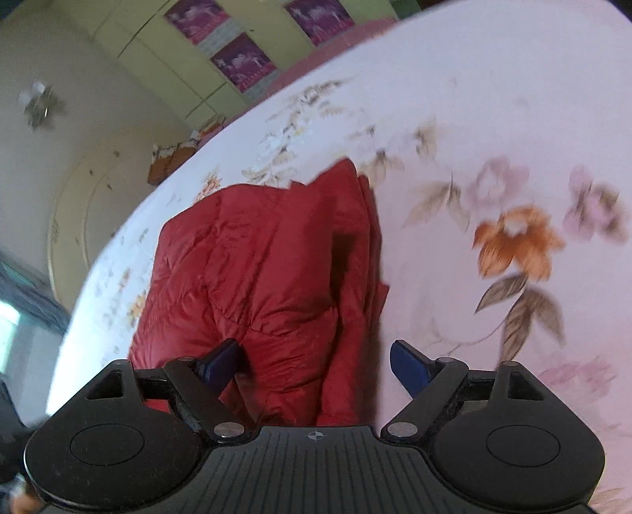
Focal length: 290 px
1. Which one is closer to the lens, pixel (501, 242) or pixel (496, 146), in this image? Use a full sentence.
When pixel (501, 242) and pixel (496, 146) are compared by distance to the camera, the closer is pixel (501, 242).
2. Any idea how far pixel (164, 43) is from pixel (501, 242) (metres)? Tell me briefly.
As the crow flies, pixel (164, 43) to pixel (501, 242) is 2.698 metres.
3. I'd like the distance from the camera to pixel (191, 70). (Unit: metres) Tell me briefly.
Measured from the camera, pixel (191, 70) is 1.837 metres away.
